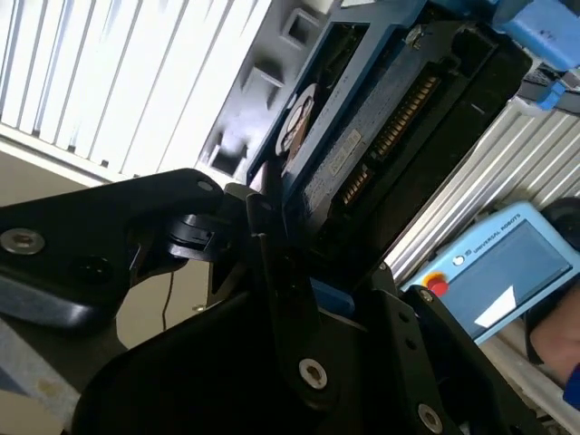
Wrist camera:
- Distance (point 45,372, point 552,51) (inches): 4.9
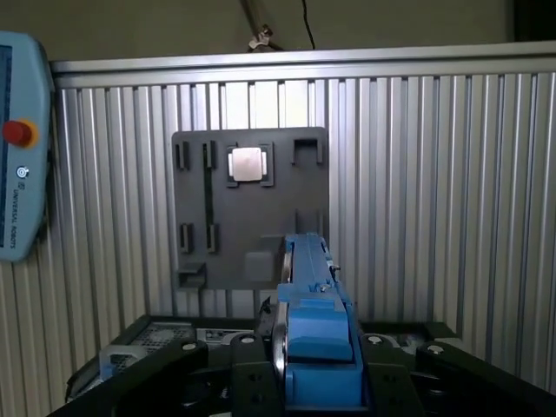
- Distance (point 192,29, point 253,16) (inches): 8.7
